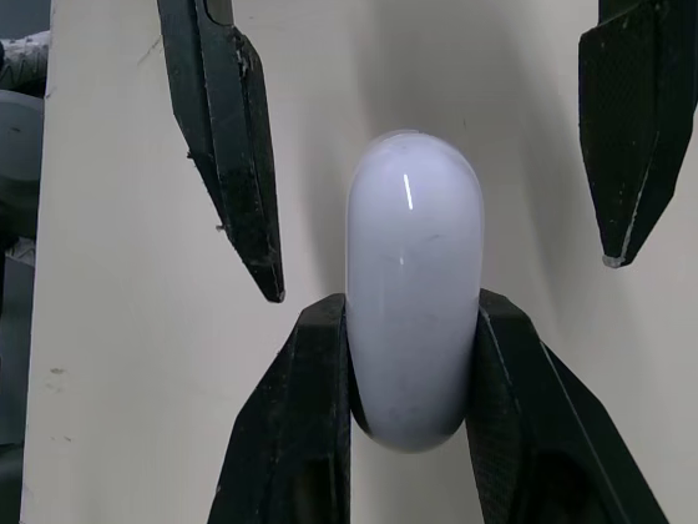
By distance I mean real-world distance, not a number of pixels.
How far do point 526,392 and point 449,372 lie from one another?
0.039ft

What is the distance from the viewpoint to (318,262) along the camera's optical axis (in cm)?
17.7

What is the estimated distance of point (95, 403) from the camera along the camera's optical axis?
16.9 cm

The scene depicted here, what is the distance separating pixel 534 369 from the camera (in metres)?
0.07

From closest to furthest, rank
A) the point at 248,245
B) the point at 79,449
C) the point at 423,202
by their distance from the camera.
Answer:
the point at 423,202
the point at 248,245
the point at 79,449

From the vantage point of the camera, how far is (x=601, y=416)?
0.06 metres

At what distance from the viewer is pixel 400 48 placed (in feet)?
0.65

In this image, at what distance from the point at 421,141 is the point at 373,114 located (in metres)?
0.13

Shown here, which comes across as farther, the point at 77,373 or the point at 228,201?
the point at 77,373

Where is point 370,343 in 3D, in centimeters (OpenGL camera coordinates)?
(0.3, -1.2, -7.0)

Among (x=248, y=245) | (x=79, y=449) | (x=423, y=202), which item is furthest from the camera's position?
(x=79, y=449)

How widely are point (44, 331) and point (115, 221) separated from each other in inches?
1.79

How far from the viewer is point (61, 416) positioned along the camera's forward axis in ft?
0.55

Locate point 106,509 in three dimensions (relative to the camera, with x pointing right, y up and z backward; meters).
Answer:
(-0.080, -0.081, -0.161)

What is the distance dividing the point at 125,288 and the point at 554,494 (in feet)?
0.52

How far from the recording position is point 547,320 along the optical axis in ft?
0.56

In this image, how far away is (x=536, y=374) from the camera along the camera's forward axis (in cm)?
6.5

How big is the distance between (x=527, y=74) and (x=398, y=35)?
55 millimetres

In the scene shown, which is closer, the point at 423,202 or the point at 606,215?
the point at 423,202

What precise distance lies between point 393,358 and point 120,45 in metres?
0.19

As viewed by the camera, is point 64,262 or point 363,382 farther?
point 64,262

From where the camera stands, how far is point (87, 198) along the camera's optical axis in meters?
0.18

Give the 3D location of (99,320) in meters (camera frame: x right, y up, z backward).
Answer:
(-0.089, -0.021, -0.175)
